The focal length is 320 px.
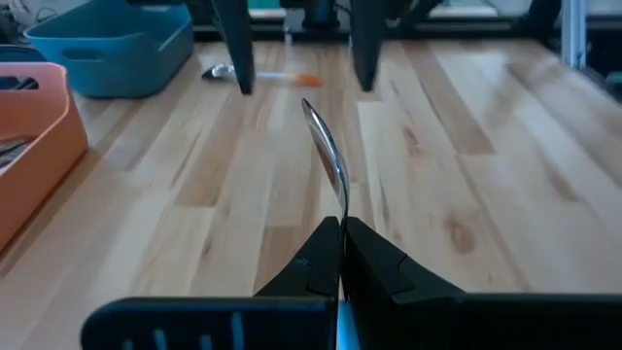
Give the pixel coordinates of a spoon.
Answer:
[327,159]

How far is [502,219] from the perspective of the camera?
254mm

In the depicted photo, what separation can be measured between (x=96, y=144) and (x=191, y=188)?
138 mm

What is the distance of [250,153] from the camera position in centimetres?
31.9

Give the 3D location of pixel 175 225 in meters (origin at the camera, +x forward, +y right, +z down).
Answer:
(0.254, -0.111, 0.038)

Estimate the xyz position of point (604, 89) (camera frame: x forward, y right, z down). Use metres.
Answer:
(0.404, 0.377, -0.114)

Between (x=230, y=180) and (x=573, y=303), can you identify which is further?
(x=230, y=180)

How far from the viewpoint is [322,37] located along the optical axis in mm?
532

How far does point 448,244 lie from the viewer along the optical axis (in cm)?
23.7

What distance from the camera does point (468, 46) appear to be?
0.51 m

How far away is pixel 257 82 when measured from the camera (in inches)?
16.86

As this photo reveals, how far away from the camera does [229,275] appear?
22.1 cm

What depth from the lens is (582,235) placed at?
24.1 centimetres

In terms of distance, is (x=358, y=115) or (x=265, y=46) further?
(x=265, y=46)

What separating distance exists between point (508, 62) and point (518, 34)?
4.26 inches

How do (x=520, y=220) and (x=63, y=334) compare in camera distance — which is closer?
(x=63, y=334)

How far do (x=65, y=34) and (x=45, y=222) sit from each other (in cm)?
28.7

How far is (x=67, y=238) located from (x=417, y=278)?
0.922 ft
